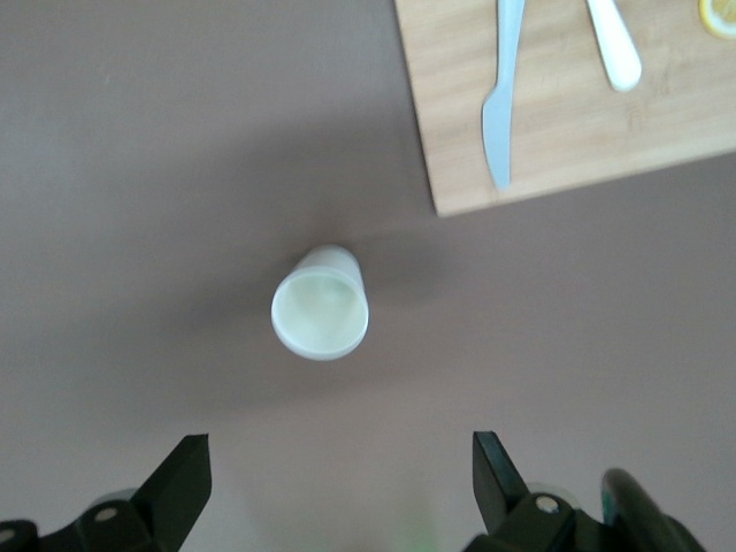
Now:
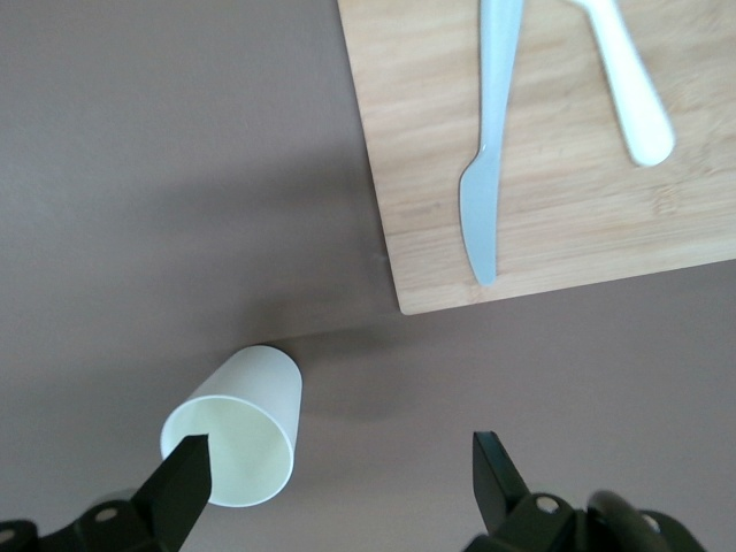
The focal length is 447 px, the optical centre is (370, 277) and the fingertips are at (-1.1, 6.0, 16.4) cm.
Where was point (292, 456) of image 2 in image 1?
[368, 310]
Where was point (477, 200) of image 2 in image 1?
[495, 122]
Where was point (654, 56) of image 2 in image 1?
[627, 4]
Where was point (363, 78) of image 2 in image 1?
[409, 27]
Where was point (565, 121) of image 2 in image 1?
[561, 57]
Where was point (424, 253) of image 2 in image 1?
[455, 166]
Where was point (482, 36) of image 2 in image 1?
out of view
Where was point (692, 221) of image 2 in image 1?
[656, 132]
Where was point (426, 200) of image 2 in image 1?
[456, 125]
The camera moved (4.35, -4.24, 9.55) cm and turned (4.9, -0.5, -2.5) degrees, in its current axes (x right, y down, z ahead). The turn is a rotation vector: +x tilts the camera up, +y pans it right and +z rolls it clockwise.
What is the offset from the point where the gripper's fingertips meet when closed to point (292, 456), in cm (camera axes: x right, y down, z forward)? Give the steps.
Same point in image 1: (368, 310)
Lens distortion: small
Corrected for the turn = (368, 310) rotated by (-4.9, 0.5, 2.5) degrees = (370, 349)
Parallax in y = 349 - 456 = -107 px
Pixels from centre = 349 - 277 = 72 px
Depth = (focal length * move down - pixels from centre * move ahead) / parallax = (447 * (-4.24) - 72 * 9.55) / (-107) = (-1895.28 - 687.6) / (-107) = -2582.88 / (-107) = 24.1 cm
Right of the camera = (x - centre x) * depth / focal length = (292 - 370) * 24.1 / 447 = -4.2 cm
Down from the camera = (y - centre y) * depth / focal length = (456 - 277) * 24.1 / 447 = 9.7 cm
Offset = (right, down, depth) - fingertips = (-4.2, 9.7, 24.1) - (-1.1, 6.0, 16.4) = (-3.1, 3.7, 7.7) cm
Between the fingers? no
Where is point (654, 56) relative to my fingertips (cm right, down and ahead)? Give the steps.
Same point in image 1: (627, 4)
Lens distortion: small
Corrected for the turn = (627, 4) rotated by (-4.9, 0.5, 2.5) degrees = (631, 64)
Parallax in x = 631 - 654 = -23 px
Pixels from centre = 631 - 370 = 261 px
Depth = (focal length * move right - pixels from centre * move ahead) / parallax = (447 * 4.35 - 261 * 9.55) / (-23) = (1944.45 - 2492.55) / (-23) = -548.1 / (-23) = 23.8 cm
Right of the camera: about 15.3 cm
Down from the camera: about -11.9 cm
Offset = (right, down, depth) - fingertips = (15.3, -11.9, 23.8) - (-1.1, 6.0, 16.4) = (16.4, -17.9, 7.4) cm
Between the fingers? no
